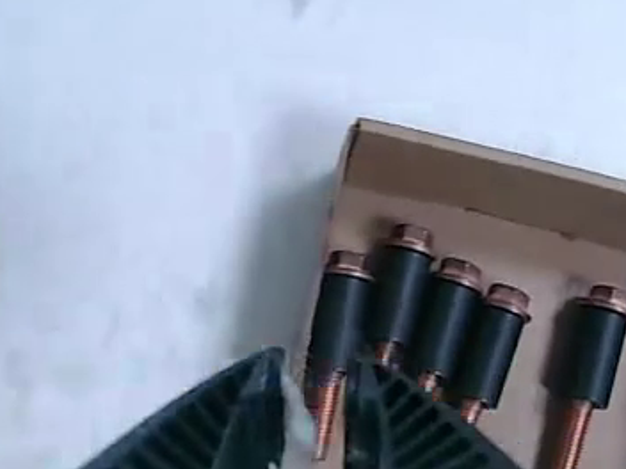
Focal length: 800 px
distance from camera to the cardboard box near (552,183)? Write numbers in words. Twenty-six centimetres
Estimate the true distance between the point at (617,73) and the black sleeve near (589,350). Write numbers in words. Eleven centimetres
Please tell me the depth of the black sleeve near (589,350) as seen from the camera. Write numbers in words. Twenty-eight centimetres
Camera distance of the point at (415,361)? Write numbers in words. Twenty-seven centimetres
